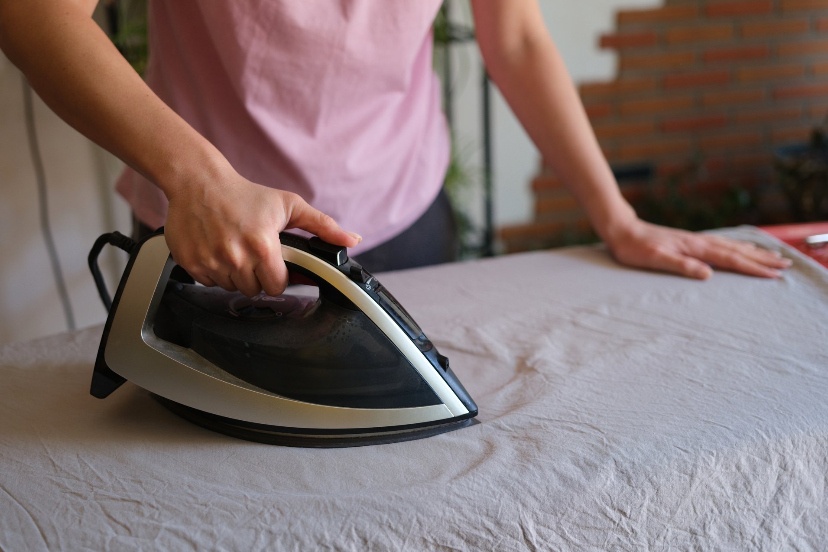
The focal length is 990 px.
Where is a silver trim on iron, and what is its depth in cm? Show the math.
Position in the image: (230, 389)
Endpoints: (111, 327), (466, 409)
Size in pixels = √((466 - 111)² + (409 - 327)²) = 364 px
Actual size ≈ 24.8 cm
Depth = focal length · actual size / size in pixels = 990 · 24.8 / 364 = 67.5 cm
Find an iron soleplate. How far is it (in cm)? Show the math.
Position in the image: (308, 435)
Endpoints: (154, 398), (477, 423)
Size in pixels = √((477 - 154)² + (423 - 398)²) = 324 px
Actual size ≈ 21.7 cm
Depth = focal length · actual size / size in pixels = 990 · 21.7 / 324 = 66.3 cm
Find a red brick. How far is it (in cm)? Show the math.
Position in the image: (656, 105)
Endpoints: (618, 108), (693, 102)
Size in pixels = √((693 - 618)² + (108 - 102)²) = 75 px
Actual size ≈ 16.8 cm
Depth = focal length · actual size / size in pixels = 990 · 16.8 / 75 = 221.8 cm
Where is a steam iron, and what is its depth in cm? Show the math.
Position in the image: (275, 352)
Endpoints: (109, 315), (474, 401)
Size in pixels = √((474 - 109)² + (401 - 315)²) = 375 px
Actual size ≈ 25.3 cm
Depth = focal length · actual size / size in pixels = 990 · 25.3 / 375 = 66.8 cm
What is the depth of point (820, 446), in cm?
66.1
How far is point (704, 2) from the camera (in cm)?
213.9
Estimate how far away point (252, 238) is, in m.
0.66
